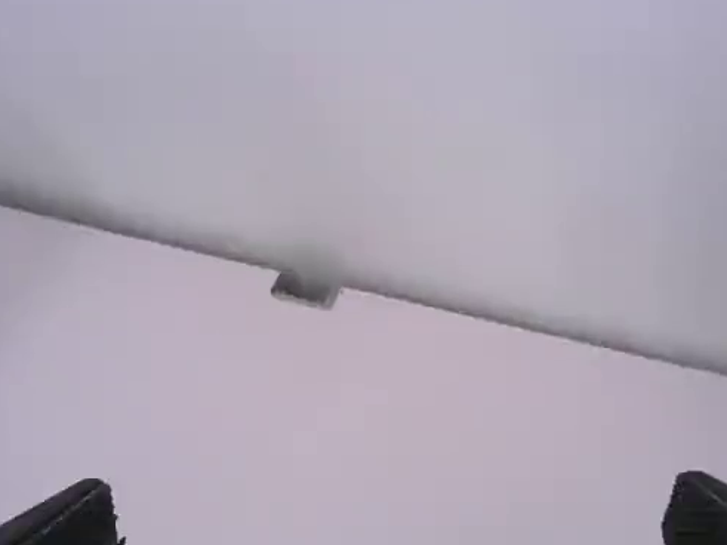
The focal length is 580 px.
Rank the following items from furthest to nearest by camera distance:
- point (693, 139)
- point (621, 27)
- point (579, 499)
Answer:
point (579, 499) → point (693, 139) → point (621, 27)

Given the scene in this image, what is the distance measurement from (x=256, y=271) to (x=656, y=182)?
1.207 ft

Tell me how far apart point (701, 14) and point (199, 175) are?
0.417 m

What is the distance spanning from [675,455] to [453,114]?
1.020 feet

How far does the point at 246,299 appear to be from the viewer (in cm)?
56.2

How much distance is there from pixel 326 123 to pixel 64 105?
264mm

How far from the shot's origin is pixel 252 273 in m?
0.585

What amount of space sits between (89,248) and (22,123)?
13.4cm

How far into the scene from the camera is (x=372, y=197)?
0.496 m

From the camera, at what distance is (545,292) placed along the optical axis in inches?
19.98

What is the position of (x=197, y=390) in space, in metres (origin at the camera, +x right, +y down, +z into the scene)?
(-0.142, 0.101, 0.501)

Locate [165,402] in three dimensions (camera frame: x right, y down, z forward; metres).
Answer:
(-0.168, 0.110, 0.496)

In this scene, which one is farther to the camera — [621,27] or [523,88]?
[523,88]

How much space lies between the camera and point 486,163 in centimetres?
42.9

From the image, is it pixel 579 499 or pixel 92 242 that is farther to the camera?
pixel 92 242

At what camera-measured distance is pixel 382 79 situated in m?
0.406

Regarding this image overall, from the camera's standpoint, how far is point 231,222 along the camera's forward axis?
0.589 metres

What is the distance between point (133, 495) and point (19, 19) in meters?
0.389

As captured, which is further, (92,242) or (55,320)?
(92,242)

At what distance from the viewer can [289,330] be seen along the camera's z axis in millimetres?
536

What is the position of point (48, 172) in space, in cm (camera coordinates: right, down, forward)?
(-33.5, -10.6, 63.3)

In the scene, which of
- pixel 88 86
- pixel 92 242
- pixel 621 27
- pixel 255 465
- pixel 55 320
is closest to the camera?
pixel 621 27

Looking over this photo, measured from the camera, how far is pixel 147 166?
56.9 cm
